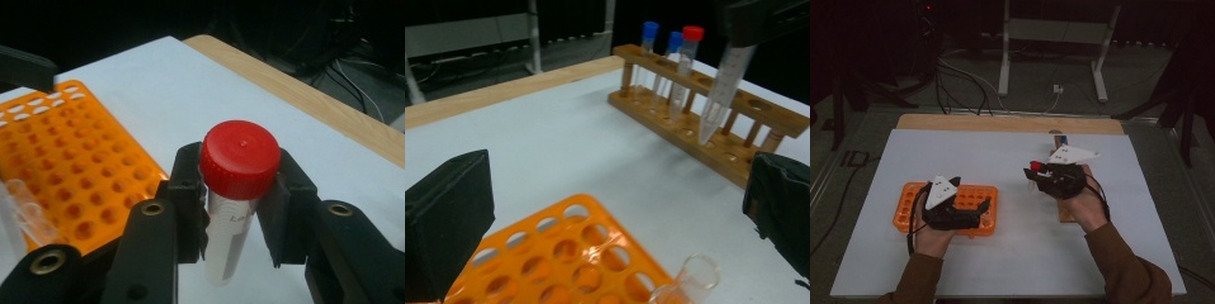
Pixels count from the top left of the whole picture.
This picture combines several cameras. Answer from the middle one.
closer to camera: the orange rack located at (571, 253) or the spot at (649, 151)? Reply in plain English.
Answer: The orange rack located at (571, 253) is nearer the lens.
Which is the closer of the two, the spot at (581, 138) or the spot at (603, 55)? Reply in plain English.
Answer: It's the spot at (581, 138).
Which object, the spot at (610, 239) or the spot at (599, 194), has more distance to the camera? Reply in plain English.
Answer: The spot at (599, 194) sits farther back.
distance from the spot at (662, 61) to the orange rack located at (571, 253) in mm? Reply in plain English.
Answer: 264 millimeters or so.
Find the depth of the spot at (662, 61). Use mm. Reply in plain English.
Answer: It's 349 millimeters away.
does the spot at (524, 223) sit further than 300 millimeters away from the lens
Write 1 for yes and 0 for no.
Answer: 0
The spot at (603, 55) to the spot at (649, 151), how far in mm? Reply in plain English.
Answer: Best guess: 2080 millimeters.
